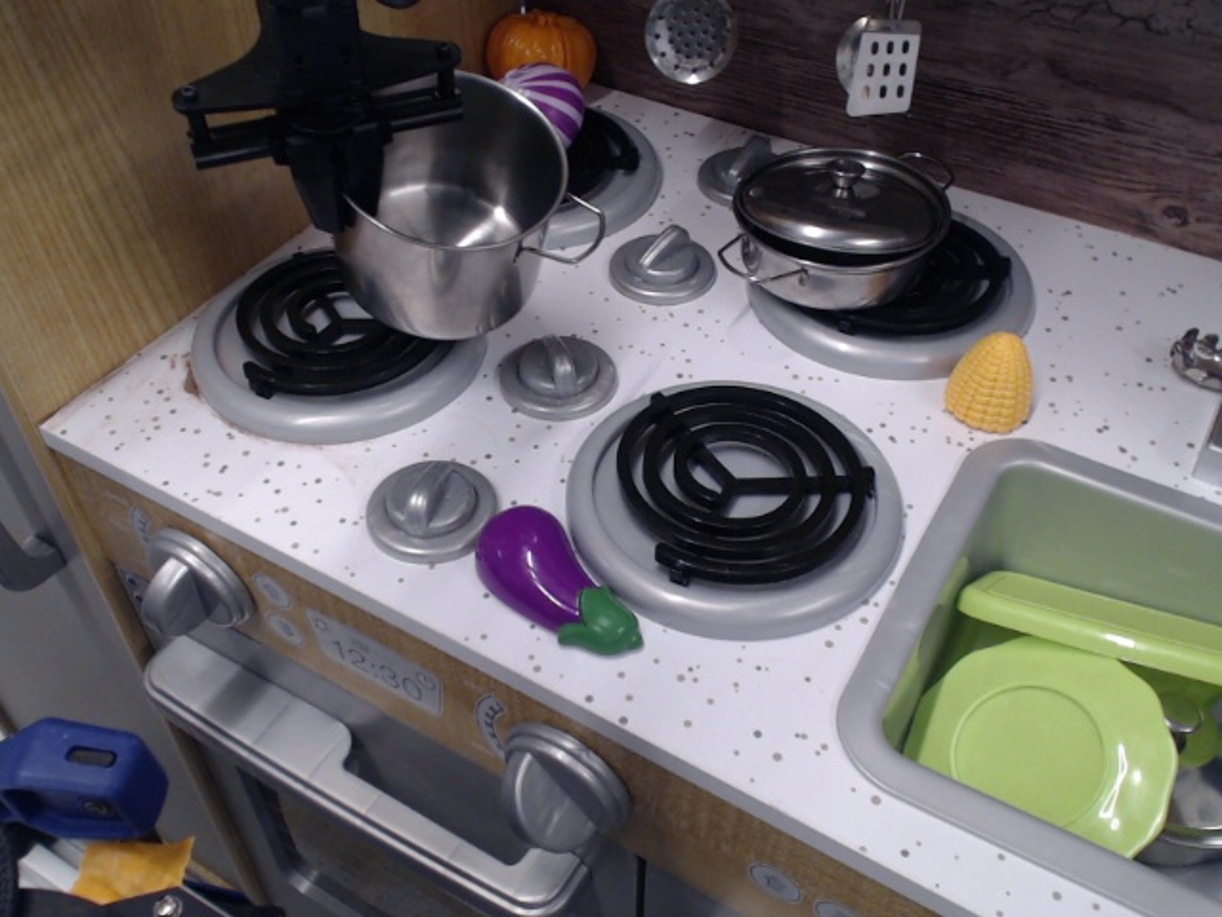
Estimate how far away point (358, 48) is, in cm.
39.9
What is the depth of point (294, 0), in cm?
36.7
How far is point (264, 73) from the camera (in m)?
0.41
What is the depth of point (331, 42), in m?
0.39
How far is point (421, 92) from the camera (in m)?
0.44
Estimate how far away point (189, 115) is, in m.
0.40
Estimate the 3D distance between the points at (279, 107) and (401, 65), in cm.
4.6
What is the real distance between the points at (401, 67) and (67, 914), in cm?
29.4
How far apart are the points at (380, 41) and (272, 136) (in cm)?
5.3
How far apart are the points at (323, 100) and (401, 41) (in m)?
0.04
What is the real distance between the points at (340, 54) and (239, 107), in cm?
4.1
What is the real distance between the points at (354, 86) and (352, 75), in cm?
0.5
